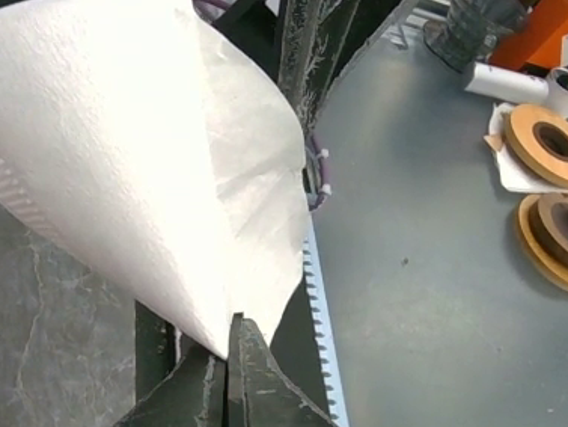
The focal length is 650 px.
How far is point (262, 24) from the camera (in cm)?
44.9
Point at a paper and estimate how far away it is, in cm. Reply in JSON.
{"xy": [116, 122], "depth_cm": 11.8}
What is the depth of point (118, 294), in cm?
46.2
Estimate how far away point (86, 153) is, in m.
0.116
